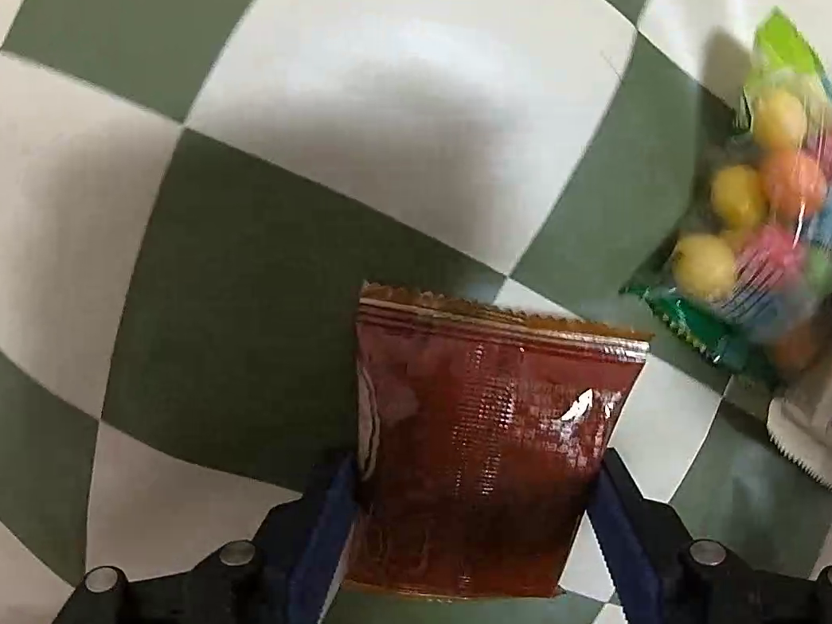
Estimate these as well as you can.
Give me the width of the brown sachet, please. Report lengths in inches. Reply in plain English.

The physical width of the brown sachet comes out to 2.0 in.

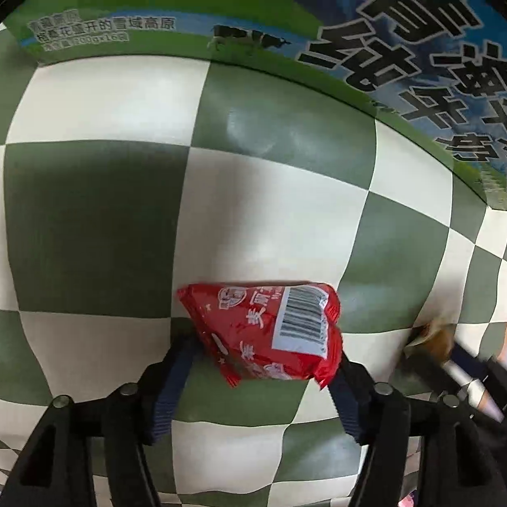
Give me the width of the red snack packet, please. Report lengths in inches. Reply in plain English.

The physical width of the red snack packet comes out to 1.4 in.

